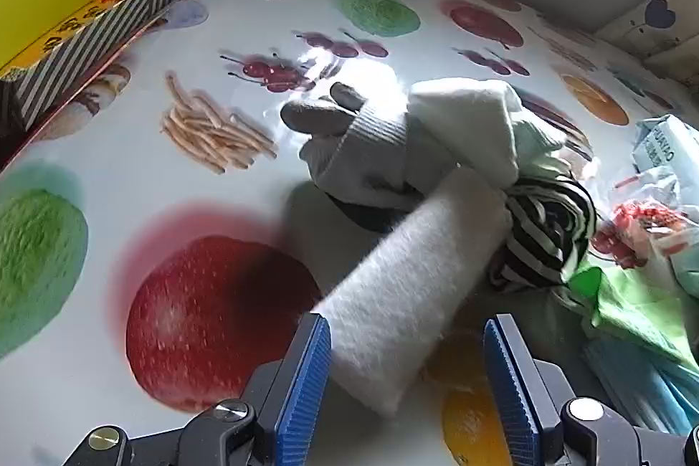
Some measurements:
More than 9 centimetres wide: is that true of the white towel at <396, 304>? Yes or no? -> No.
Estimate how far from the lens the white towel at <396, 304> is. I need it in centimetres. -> 15.3 centimetres.
